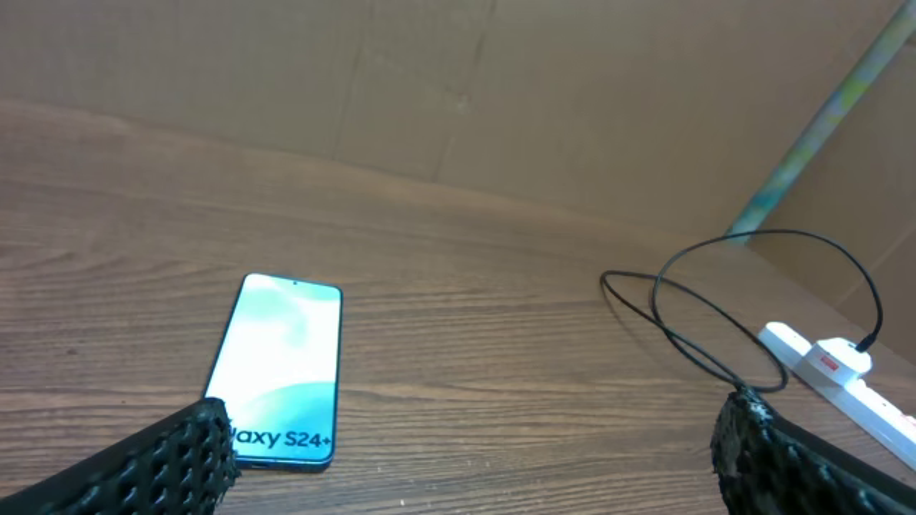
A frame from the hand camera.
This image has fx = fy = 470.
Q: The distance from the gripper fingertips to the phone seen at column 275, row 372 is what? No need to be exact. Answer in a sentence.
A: The gap is 22 centimetres.
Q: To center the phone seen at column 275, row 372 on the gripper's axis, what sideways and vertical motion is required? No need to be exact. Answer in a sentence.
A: Shift 11 centimetres left and 12 centimetres down.
